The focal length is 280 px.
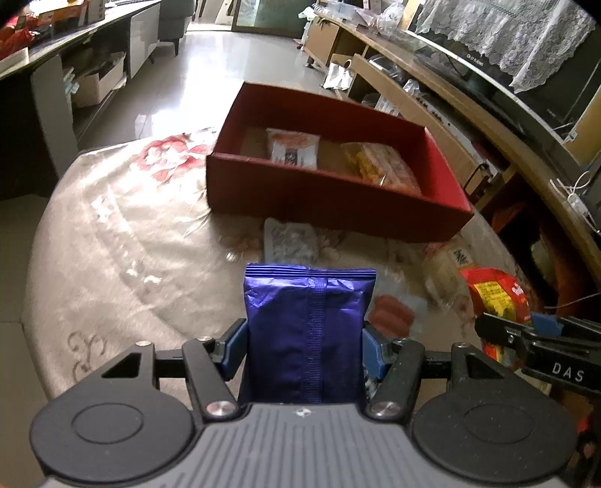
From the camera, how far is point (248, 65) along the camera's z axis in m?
1.277

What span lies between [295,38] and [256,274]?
2780mm

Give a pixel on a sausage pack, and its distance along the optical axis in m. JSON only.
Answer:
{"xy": [391, 315], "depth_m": 0.239}

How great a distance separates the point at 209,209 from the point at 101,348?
166mm

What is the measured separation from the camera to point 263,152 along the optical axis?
1.092ft

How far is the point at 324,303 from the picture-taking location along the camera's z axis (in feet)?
0.439

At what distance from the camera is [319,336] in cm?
13.0

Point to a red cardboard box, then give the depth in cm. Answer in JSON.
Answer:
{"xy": [338, 199], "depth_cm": 25.5}

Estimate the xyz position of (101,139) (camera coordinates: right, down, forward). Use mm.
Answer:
(-648, -391, 669)

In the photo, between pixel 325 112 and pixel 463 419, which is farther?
pixel 325 112

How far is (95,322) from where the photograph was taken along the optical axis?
179 mm

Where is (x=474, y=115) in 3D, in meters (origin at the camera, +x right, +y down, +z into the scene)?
(0.335, -0.285, 0.417)

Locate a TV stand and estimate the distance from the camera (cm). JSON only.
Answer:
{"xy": [470, 113], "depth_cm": 42.3}

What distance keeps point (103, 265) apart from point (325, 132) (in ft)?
1.077

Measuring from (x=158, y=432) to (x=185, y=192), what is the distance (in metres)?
0.265

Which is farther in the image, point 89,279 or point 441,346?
point 441,346

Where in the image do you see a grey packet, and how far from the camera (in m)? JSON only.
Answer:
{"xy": [291, 240], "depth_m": 0.250}

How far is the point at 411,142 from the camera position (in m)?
0.382

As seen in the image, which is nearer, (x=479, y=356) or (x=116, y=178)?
(x=479, y=356)

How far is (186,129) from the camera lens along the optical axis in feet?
1.074

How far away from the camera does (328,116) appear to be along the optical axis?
35.3 centimetres

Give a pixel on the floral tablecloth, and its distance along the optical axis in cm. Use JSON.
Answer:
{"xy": [113, 233], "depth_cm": 22.4}

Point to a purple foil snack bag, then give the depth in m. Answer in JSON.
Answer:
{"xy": [306, 323], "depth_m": 0.131}
